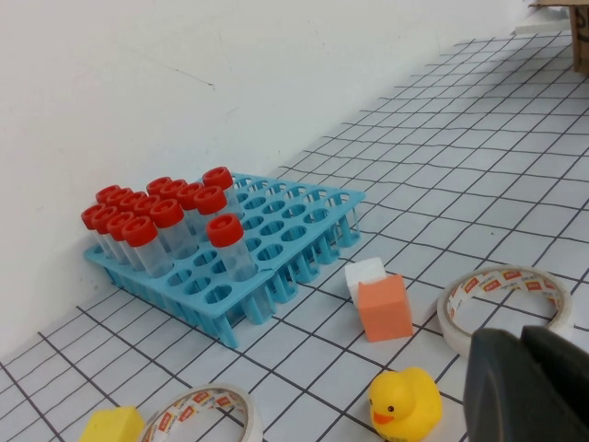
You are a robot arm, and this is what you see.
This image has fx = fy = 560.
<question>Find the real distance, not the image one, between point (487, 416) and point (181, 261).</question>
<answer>46.4 cm.</answer>
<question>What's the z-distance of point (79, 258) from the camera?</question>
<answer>63.4 cm.</answer>
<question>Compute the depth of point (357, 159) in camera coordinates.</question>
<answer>74.0 cm.</answer>
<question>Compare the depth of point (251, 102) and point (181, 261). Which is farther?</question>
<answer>Point (251, 102).</answer>
